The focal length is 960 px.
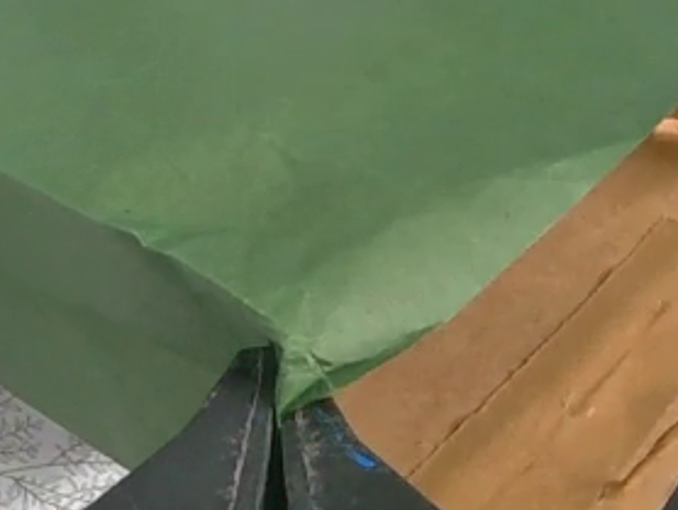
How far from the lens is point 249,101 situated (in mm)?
162

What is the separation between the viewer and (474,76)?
0.161 metres

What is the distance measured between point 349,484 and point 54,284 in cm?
9.8

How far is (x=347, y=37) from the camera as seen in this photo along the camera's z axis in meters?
0.175

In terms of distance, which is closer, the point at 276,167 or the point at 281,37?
the point at 276,167

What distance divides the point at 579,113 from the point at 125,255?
0.240 ft

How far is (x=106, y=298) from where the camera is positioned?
0.525 ft

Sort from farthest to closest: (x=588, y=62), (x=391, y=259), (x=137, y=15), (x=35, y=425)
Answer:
(x=35, y=425)
(x=137, y=15)
(x=588, y=62)
(x=391, y=259)

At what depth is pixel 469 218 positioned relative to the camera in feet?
0.442

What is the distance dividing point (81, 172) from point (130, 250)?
20mm

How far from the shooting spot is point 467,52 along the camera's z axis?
16.7cm

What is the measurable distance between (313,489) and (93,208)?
72 millimetres

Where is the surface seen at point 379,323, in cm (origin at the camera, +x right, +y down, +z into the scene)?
(0.5, 0.9, 12.1)

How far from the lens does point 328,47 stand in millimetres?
173

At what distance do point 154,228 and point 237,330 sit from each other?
2.1cm

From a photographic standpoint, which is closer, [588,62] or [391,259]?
[391,259]

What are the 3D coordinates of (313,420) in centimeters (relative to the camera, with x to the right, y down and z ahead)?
(-0.3, 1.9, 11.2)

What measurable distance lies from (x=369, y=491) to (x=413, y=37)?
0.103 metres

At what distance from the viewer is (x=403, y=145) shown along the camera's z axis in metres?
0.149

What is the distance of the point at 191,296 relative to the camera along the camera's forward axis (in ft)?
0.445

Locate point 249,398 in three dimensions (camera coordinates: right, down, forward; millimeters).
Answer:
(-11, 18, 118)

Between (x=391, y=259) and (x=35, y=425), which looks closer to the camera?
(x=391, y=259)

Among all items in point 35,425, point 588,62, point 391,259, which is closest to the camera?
point 391,259
